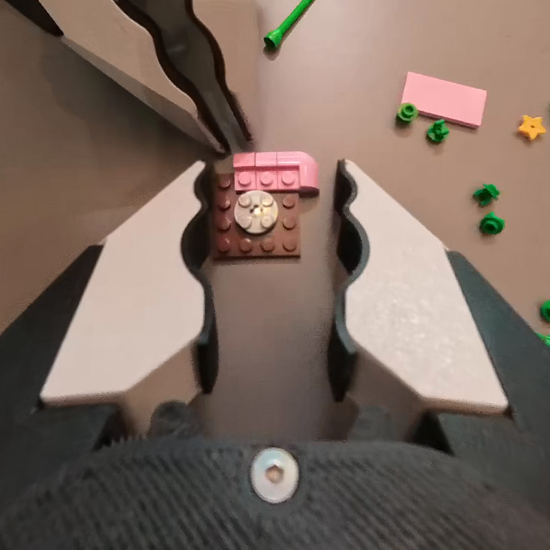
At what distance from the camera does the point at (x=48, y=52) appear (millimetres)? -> Approx. 156 mm
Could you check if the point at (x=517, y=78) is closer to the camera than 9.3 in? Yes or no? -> Yes
